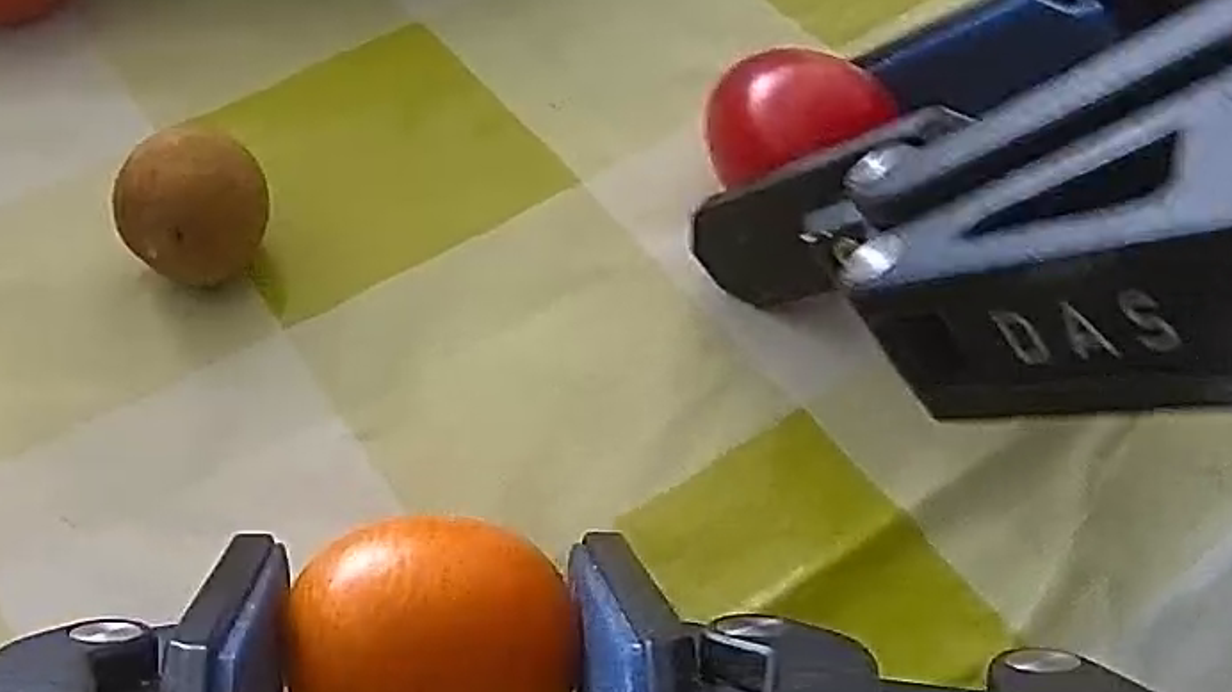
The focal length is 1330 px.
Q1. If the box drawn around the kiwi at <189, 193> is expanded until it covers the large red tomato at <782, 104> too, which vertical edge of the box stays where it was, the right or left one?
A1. left

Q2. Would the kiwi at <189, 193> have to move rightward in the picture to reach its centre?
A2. yes

